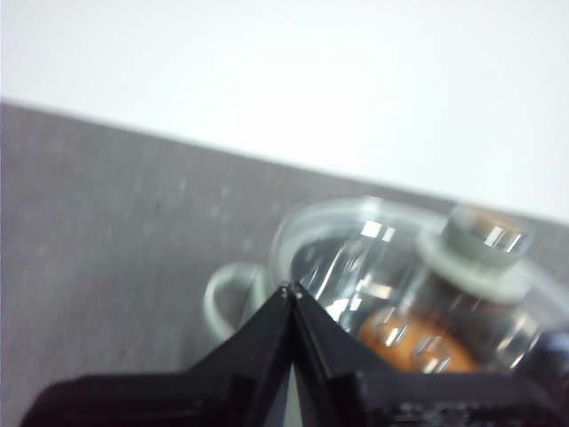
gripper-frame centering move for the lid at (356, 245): 5.6 centimetres right and 7.4 centimetres down
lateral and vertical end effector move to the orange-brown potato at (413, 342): 8.7 centimetres right and 11.4 centimetres down
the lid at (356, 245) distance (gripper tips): 22.0 centimetres
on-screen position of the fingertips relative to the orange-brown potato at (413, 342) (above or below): above
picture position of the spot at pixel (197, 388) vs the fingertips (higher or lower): lower
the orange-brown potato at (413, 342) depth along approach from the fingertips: 12.3 centimetres
